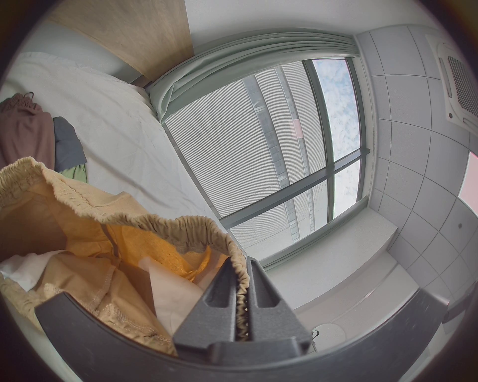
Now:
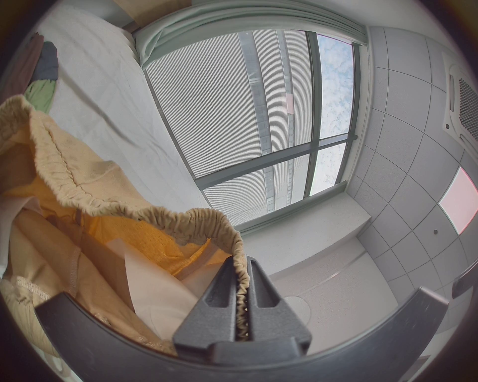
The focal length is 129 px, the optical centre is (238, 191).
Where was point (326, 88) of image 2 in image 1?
[331, 111]
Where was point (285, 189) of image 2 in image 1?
[308, 216]
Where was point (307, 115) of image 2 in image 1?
[319, 142]
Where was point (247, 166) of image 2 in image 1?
[268, 202]
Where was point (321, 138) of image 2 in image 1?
[336, 159]
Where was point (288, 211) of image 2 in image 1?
[314, 238]
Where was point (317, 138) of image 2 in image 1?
[331, 161]
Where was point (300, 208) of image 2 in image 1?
[326, 233]
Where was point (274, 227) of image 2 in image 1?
[301, 256]
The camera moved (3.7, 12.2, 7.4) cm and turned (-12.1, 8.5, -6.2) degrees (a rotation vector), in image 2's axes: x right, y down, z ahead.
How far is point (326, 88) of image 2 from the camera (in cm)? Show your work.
Same point in image 1: (331, 111)
Lens distortion: too large to triangulate
Depth by eye ~ 112.1 cm
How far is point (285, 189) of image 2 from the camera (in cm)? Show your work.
Same point in image 1: (308, 216)
Lens distortion: too large to triangulate
Depth by eye ~ 194.4 cm
